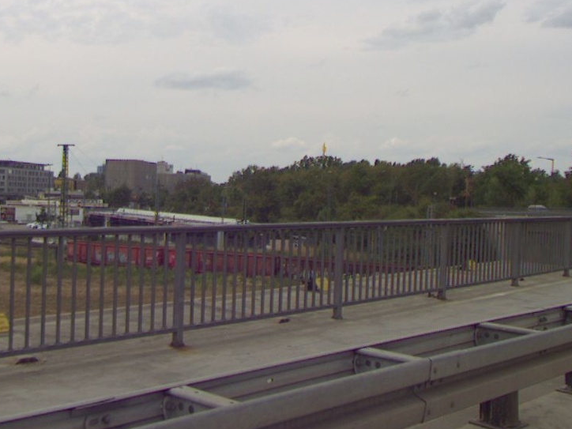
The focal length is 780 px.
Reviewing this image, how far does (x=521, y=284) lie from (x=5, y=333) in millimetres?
43667

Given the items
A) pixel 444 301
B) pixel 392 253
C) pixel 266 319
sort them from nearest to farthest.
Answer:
pixel 266 319
pixel 392 253
pixel 444 301

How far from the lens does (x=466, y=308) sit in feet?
31.4

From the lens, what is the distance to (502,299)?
10501 mm

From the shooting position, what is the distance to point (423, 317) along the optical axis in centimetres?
879

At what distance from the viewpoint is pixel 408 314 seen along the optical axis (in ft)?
29.3

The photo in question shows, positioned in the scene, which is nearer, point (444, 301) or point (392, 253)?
point (392, 253)

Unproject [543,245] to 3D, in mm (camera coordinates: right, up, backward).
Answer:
(3863, -443, -12893)

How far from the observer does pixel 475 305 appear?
9813 millimetres

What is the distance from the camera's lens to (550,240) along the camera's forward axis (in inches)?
522

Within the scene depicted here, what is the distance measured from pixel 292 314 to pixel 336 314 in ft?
1.64

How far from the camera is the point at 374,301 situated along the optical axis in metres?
9.65

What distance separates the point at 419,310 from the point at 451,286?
4.58ft

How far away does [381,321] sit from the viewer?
8300mm

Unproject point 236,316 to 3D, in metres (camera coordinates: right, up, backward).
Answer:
(-0.52, -0.99, -7.95)

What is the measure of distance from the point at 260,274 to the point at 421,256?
2.99 m

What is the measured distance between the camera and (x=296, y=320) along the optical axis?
8.11 meters

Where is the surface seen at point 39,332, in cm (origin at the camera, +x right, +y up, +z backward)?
(-1632, -759, -5048)

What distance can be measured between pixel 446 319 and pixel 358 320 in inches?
46.0

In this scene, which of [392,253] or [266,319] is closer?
[266,319]

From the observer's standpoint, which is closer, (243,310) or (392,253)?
(243,310)

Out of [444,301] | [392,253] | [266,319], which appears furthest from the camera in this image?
[444,301]

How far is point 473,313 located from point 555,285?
11.4ft
